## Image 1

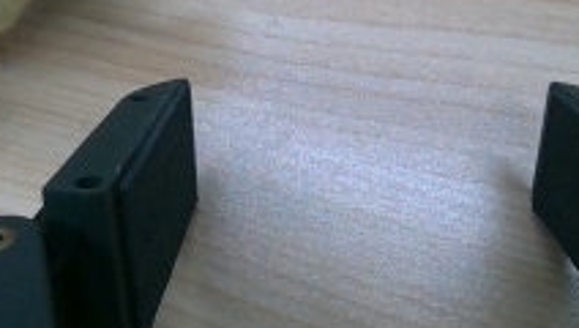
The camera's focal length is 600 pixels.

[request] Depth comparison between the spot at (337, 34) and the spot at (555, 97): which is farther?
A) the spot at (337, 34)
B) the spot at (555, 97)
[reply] A)
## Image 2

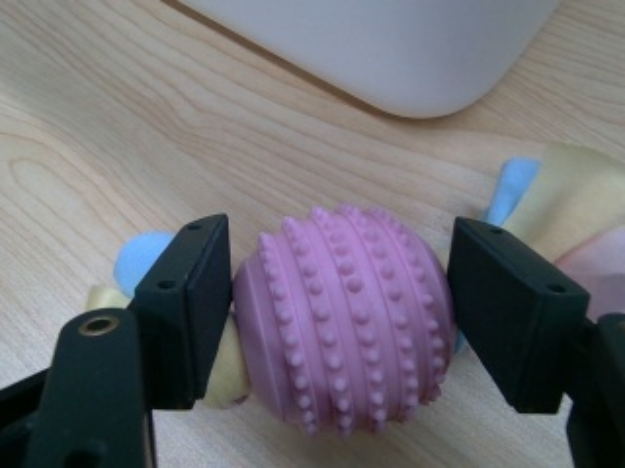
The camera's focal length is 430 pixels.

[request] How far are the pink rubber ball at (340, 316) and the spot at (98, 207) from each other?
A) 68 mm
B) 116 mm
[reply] B)
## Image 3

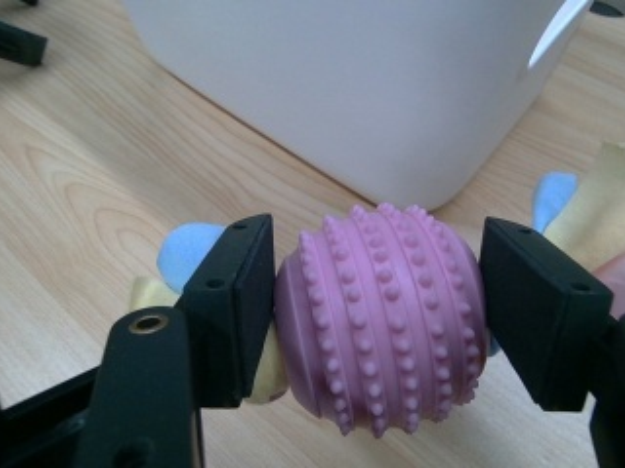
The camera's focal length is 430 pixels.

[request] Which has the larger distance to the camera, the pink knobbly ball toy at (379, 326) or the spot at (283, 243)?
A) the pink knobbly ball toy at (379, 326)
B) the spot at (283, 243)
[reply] B)
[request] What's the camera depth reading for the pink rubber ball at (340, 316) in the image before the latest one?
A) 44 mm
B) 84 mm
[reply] B)
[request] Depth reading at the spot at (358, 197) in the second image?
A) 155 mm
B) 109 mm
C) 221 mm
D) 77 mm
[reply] A)
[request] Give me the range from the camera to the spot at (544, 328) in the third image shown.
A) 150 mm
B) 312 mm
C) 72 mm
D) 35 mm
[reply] C)
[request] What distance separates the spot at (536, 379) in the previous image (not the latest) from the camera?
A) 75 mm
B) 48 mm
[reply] A)
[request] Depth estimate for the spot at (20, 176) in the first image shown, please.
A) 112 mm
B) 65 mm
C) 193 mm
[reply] A)
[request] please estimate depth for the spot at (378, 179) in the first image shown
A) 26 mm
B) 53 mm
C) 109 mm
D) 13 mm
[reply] C)
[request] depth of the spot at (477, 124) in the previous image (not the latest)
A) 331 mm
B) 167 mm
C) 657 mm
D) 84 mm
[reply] B)
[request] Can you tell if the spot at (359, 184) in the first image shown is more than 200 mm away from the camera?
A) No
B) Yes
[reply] A)
